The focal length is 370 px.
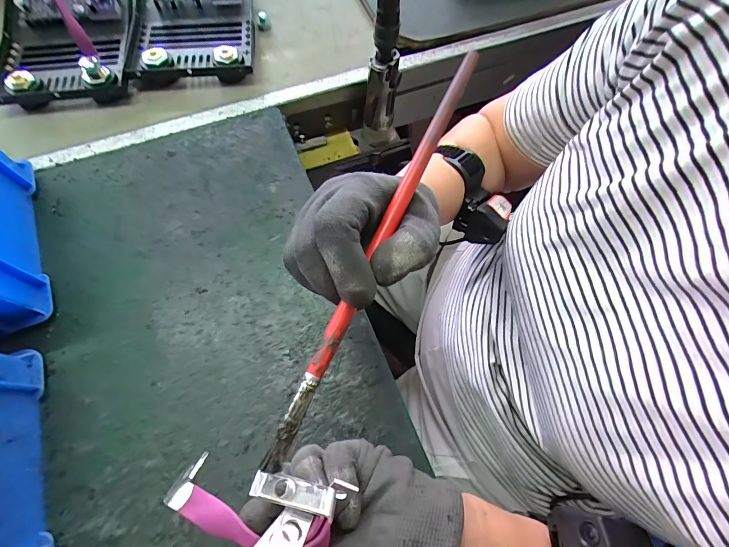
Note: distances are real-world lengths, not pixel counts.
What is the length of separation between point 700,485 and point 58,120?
0.688 metres

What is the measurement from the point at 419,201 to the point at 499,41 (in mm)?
459

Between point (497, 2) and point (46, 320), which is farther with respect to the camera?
point (497, 2)

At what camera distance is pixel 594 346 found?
0.234 m

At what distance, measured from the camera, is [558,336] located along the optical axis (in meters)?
0.254

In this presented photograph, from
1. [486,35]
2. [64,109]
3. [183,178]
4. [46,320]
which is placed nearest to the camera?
[46,320]

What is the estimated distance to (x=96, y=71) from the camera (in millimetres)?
453

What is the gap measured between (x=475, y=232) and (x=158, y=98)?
1.472 ft

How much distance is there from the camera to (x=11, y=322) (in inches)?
13.43

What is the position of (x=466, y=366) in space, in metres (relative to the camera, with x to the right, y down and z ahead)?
(0.104, 0.096, 0.382)

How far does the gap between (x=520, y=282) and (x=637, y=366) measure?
10.1 cm

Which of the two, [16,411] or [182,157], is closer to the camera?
[16,411]

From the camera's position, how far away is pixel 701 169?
0.620ft

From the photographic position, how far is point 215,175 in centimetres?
43.0

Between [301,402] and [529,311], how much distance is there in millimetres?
185

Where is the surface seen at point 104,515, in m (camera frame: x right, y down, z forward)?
(-0.211, 0.197, 0.303)

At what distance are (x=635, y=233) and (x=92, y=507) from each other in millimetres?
446

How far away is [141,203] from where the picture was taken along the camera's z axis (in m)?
0.416

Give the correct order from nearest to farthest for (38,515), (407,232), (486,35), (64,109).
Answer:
(407,232) < (38,515) < (64,109) < (486,35)

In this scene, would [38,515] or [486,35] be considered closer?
[38,515]

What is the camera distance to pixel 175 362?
351 mm

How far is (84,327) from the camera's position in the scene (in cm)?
36.2

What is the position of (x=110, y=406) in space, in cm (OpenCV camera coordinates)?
(-22.8, 11.9, 33.4)
